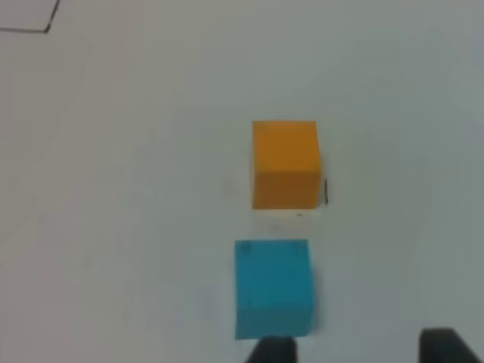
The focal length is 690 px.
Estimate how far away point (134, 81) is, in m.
0.497
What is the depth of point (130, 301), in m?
0.388
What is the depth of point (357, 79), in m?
0.529
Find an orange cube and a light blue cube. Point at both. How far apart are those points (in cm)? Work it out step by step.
Orange cube: at (284, 162), depth ≈ 41.0 cm
Light blue cube: at (274, 286), depth ≈ 36.3 cm
Offset across the image ≈ 6.8 cm
Depth offset = 41.0 - 36.3 = 4.7 cm
Distance = sqrt(offset across the image^2 + depth offset^2) = sqrt(6.8^2 + 4.7^2) = 8.3 cm
